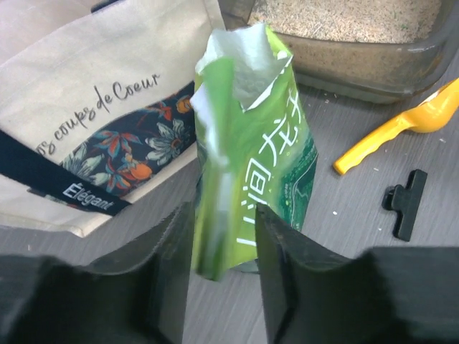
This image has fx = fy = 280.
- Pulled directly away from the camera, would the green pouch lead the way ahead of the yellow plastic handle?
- No
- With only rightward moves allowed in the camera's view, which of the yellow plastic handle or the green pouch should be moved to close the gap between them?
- The green pouch
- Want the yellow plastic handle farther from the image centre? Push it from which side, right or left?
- Left
